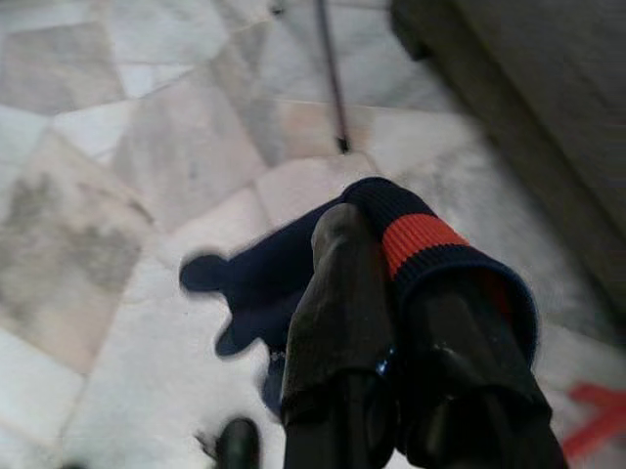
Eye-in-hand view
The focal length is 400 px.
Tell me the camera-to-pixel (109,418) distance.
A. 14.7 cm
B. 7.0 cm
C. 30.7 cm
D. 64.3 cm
D
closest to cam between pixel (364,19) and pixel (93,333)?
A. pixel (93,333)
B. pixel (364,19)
A
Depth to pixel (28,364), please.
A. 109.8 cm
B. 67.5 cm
B
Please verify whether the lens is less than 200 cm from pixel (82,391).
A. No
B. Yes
B
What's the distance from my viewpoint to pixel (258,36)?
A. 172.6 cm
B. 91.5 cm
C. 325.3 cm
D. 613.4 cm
B
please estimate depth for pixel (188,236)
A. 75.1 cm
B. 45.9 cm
A
